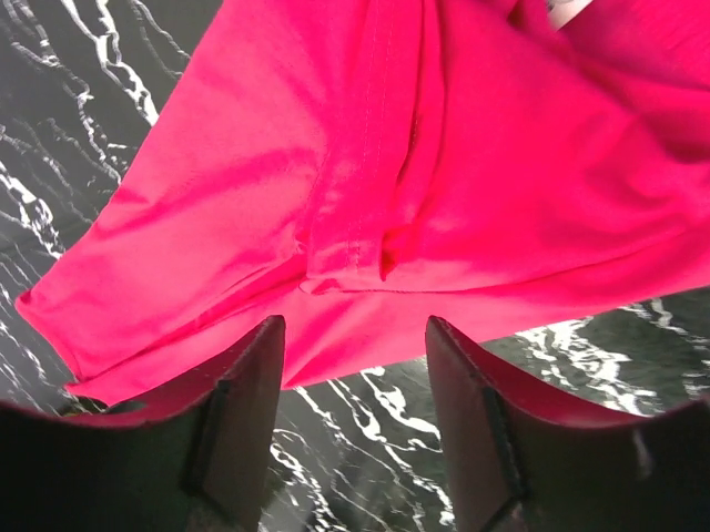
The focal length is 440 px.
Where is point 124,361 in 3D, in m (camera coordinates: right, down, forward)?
(-0.237, 0.092, 0.435)

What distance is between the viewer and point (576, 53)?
0.16 meters

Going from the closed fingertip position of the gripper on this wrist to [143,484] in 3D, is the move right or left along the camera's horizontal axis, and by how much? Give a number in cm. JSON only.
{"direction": "left", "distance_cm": 2.7}

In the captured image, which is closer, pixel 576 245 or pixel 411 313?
pixel 576 245

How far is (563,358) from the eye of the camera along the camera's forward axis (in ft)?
0.79

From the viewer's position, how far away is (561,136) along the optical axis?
17.4 cm

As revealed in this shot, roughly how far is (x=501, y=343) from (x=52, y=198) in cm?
37.9

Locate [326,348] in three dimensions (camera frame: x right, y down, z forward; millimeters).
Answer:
(-22, 53, 293)

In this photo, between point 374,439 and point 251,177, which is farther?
point 374,439

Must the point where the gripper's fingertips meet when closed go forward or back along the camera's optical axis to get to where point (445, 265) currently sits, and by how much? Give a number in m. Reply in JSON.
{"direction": "forward", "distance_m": 0.066}

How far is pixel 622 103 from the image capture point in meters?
0.16

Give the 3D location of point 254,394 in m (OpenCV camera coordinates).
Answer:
(-0.026, 0.031, 0.108)

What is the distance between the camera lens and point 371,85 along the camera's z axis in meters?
0.19

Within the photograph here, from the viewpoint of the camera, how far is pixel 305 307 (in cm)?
28.1

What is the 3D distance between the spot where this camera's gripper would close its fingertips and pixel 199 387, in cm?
7.0

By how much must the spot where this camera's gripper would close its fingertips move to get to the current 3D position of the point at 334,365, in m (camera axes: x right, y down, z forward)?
(-0.016, 0.047, 0.154)

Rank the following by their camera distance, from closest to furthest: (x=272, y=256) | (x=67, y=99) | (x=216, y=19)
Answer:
(x=216, y=19)
(x=272, y=256)
(x=67, y=99)

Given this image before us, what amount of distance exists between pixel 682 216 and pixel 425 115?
10.9 centimetres

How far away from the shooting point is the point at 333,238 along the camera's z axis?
225 millimetres

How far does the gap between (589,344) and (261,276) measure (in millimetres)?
203

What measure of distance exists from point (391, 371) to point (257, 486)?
0.640ft

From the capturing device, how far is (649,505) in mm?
42

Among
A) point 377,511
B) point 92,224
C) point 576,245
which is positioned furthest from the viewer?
point 377,511

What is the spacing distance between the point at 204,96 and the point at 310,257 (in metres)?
0.11

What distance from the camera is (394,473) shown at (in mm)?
360

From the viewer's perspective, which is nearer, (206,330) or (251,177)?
(251,177)

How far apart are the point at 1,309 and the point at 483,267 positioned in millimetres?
598
